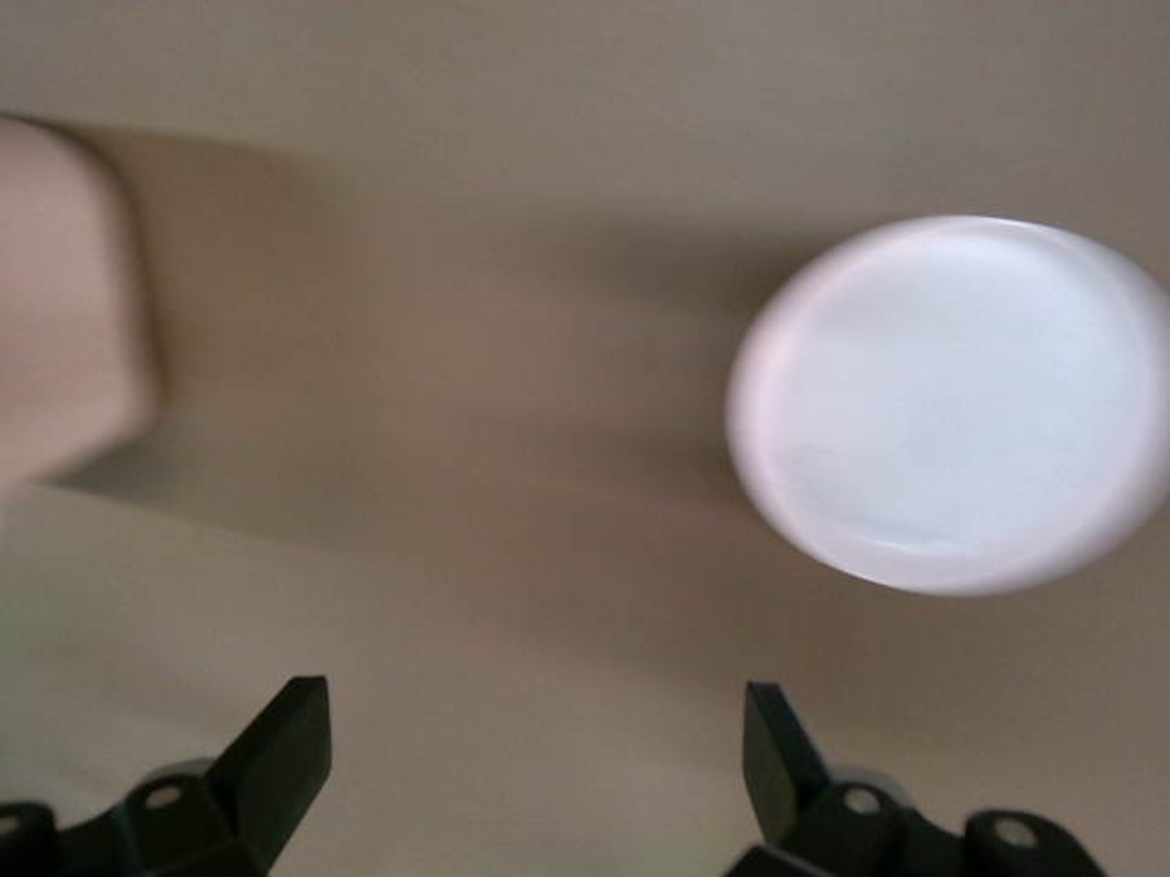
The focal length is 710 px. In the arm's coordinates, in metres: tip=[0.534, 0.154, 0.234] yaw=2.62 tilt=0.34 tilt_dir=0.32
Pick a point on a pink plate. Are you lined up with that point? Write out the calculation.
Pink plate: at (951, 404)
Spot straight below the gripper: (667, 394)
Error right in the picture ≈ 0.141 m
Error up in the picture ≈ 0.005 m
Picture right, in the arm's axes = (cos(yaw), sin(yaw)) = (cos(2.62), sin(2.62)) = (-0.867, 0.498)
Picture up, in the arm's axes = (-sin(yaw), cos(yaw)) = (-0.498, -0.867)
Move = error right × picture right + error up × picture up = 0.141 × (-0.867, 0.498) + 0.005 × (-0.498, -0.867) = (-0.125, 0.066) m
New position = tip + move = (0.534, 0.154) + (-0.125, 0.066) = (0.409, 0.220) m
Distance to move = √((-0.125)² + 0.066²) = 0.141 m
Lined up (within 0.02 m)? 0.141 ≥ 0.02, so no
